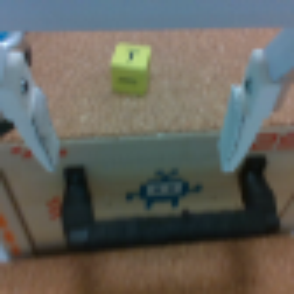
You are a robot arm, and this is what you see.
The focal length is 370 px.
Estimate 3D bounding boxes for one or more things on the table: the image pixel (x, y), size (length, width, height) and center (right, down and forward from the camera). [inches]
- yellow cube: [131, 61]; [3.0, 1.4, 1.4]; [-0.5, -3.6, 14.8] in

